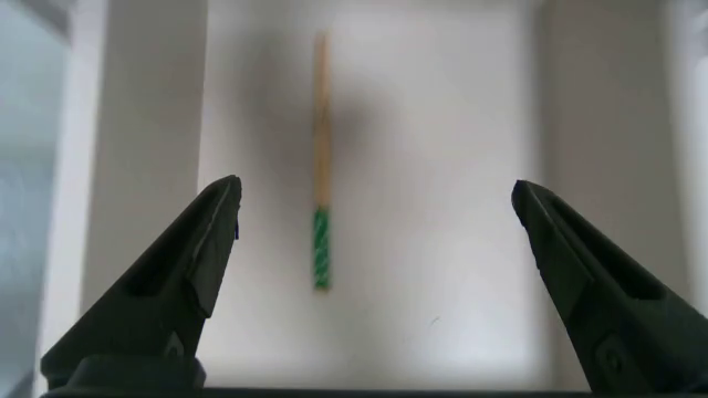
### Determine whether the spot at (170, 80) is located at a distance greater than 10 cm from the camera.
yes

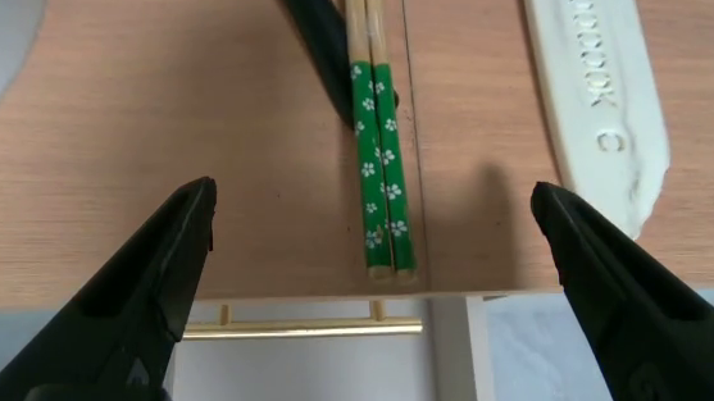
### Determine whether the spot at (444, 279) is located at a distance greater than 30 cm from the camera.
no

